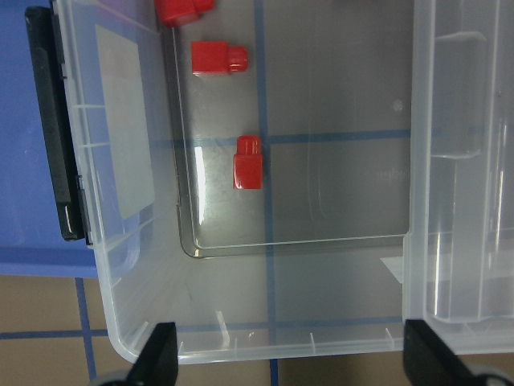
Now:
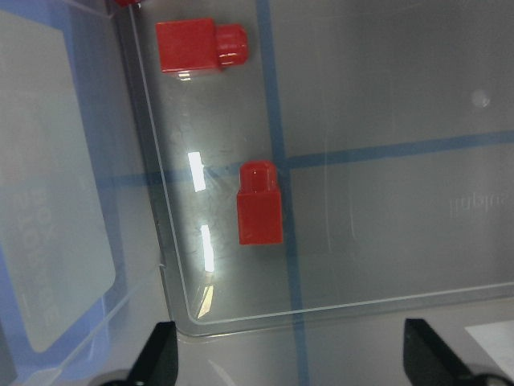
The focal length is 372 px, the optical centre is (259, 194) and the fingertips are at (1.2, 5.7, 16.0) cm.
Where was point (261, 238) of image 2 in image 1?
[248, 185]
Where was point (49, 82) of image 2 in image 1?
[130, 73]
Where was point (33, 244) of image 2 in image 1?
[122, 161]
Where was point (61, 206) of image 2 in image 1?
[133, 145]
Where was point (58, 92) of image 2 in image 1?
[134, 79]
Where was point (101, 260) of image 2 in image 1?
[148, 186]
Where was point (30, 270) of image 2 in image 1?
[121, 174]
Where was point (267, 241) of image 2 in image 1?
[251, 188]
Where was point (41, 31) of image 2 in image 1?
[126, 42]
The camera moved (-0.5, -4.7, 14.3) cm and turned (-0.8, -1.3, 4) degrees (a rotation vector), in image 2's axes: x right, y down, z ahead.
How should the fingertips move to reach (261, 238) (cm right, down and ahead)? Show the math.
Same point in image 1: (248, 185)
Lens distortion: small
With the camera's turn undone = (248, 185) rotated by (0.8, 1.3, -4) degrees = (256, 180)
Disparity in y = 180 - 238 = -58 px
Pixels from centre = 180 - 194 = -14 px
Depth = (focal length * move down - pixels from centre * move ahead) / disparity = (372 * (-4.7) - (-14) * 14.3) / (-58) = (-1748.4 - (-200.2)) / (-58) = -1548.2 / (-58) = 26.7 cm
Right of the camera = (x - centre x) * depth / focal length = (261 - 259) * 26.7 / 372 = 0.1 cm
Down from the camera = (y - centre y) * depth / focal length = (238 - 194) * 26.7 / 372 = 3.2 cm
From the fingertips = (right, down, depth) - fingertips = (0.1, 3.2, 26.7) - (1.2, 5.7, 16.0) = (-1.1, -2.5, 10.7) cm
Between the fingers? no
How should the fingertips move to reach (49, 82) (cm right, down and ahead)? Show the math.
Same point in image 1: (130, 73)
Lens distortion: small
With the camera's turn undone = (130, 73) rotated by (0.8, 1.3, -4) degrees = (131, 77)
Disparity in x = 131 - 49 = 82 px
Pixels from centre = 131 - 259 = -128 px
Depth = (focal length * move right - pixels from centre * move ahead) / disparity = (372 * (-0.5) - (-128) * 14.3) / 82 = (-186 - (-1830.4)) / 82 = 1644.4 / 82 = 20.1 cm
Right of the camera = (x - centre x) * depth / focal length = (49 - 259) * 20.1 / 372 = -11.3 cm
Down from the camera = (y - centre y) * depth / focal length = (82 - 194) * 20.1 / 372 = -6.1 cm
From the fingertips = (right, down, depth) - fingertips = (-11.3, -6.1, 20.1) - (1.2, 5.7, 16.0) = (-12.5, -11.8, 4.1) cm
Between the fingers? no
